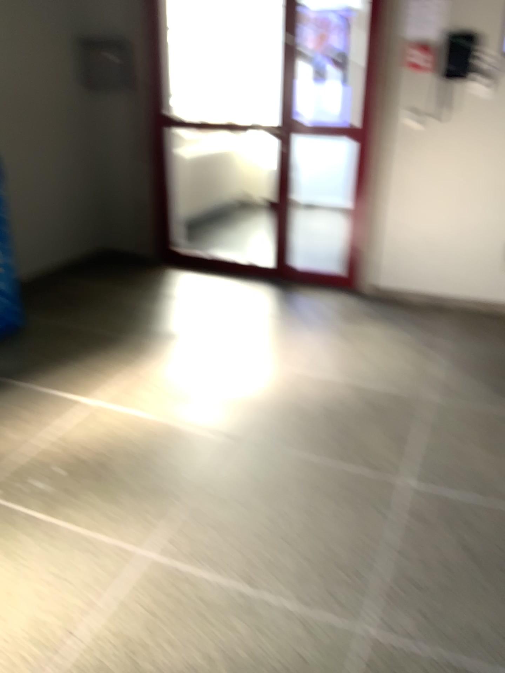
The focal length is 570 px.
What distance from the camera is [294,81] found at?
3.72 m

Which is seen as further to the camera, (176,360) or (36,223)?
(36,223)

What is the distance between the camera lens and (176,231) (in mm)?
4723

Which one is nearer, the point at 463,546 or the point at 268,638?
the point at 268,638

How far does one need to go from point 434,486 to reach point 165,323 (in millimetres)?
1948

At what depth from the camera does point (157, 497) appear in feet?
6.60

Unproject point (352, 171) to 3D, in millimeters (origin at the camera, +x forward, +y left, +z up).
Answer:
(3742, -655, 1084)

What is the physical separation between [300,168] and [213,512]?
8.81 feet

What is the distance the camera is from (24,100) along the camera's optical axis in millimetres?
3652

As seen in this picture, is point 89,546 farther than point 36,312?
No

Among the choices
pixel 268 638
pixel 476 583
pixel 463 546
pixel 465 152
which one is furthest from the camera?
pixel 465 152

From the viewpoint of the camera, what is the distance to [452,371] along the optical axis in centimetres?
294

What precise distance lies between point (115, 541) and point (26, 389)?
3.85 feet

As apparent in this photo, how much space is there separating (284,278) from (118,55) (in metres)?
2.01

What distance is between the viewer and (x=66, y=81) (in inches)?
158

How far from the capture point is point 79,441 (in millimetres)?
2312

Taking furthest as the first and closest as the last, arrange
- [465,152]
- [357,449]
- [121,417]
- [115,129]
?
[115,129]
[465,152]
[121,417]
[357,449]

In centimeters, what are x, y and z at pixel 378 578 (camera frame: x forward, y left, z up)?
(169, -37, -73)

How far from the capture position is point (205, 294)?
3.98 meters

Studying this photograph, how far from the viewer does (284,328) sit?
3441 millimetres

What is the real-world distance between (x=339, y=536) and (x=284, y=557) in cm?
21

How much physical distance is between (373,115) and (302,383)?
1.85m

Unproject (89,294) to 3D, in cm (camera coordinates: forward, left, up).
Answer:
(391, 113, 28)
